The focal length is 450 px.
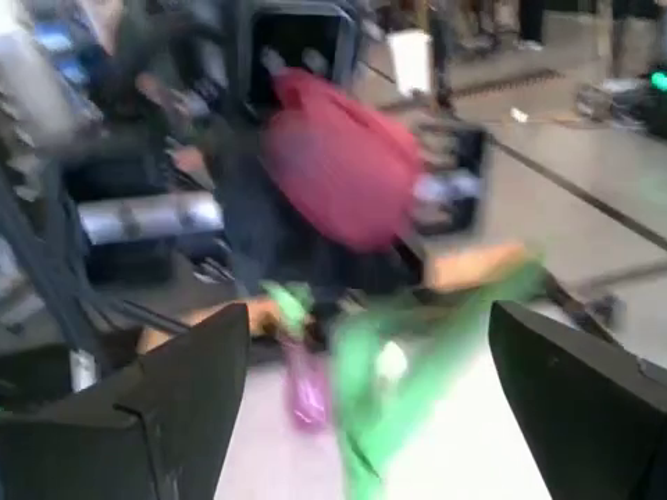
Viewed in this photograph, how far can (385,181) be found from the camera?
158 millimetres

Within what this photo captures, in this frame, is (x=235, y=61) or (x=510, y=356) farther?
(x=235, y=61)

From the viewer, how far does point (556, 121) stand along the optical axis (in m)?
3.912

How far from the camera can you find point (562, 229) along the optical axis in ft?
8.106

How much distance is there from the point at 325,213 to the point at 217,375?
0.092 meters

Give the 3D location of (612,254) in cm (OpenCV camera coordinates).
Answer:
(134.6, 2.3, 219.4)

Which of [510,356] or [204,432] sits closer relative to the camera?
[204,432]

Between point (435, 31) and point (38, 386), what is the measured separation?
4.726m

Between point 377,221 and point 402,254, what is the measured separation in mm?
15

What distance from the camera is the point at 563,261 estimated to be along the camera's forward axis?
222.2 centimetres

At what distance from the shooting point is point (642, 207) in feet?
8.243

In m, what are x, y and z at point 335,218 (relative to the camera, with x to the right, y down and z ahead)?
(0.001, -0.011, 0.162)

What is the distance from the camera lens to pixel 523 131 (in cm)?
389.6

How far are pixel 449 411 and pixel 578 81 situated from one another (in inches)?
189.28

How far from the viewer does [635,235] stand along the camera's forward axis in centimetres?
230.3

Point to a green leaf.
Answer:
(421,353)

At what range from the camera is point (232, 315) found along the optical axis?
0.303 ft

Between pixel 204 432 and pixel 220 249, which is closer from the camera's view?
pixel 204 432
